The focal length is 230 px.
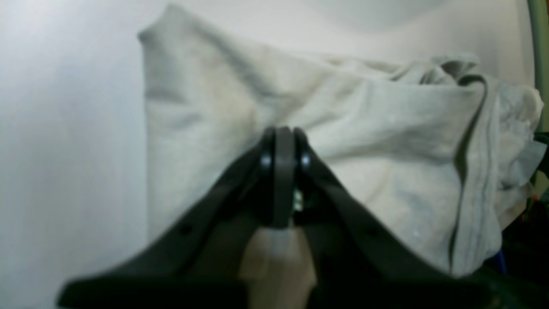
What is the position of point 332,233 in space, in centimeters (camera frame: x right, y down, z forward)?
(1.7, 2.5, 7.6)

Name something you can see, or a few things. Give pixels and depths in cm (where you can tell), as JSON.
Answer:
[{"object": "t-shirt", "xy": [343, 141]}, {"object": "table", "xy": [64, 128], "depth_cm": 9.3}]

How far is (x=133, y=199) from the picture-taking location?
0.106 meters

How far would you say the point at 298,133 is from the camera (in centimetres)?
11.0

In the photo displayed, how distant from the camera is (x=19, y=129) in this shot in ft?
0.286

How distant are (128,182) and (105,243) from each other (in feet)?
0.092

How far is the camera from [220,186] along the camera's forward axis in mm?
82

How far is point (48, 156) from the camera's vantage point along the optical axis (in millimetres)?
92

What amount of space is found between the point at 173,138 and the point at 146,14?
0.056 m

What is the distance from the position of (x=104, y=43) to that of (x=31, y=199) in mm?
70

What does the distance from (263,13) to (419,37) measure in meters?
0.146

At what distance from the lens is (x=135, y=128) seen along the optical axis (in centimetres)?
10.5

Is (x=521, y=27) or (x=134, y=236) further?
(x=521, y=27)

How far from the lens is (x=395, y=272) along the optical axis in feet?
0.171

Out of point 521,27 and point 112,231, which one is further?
point 521,27

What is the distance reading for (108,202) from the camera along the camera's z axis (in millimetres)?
102

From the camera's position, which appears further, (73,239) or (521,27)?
(521,27)

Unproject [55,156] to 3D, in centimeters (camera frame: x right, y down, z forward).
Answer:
(-9.1, 0.0, 9.3)
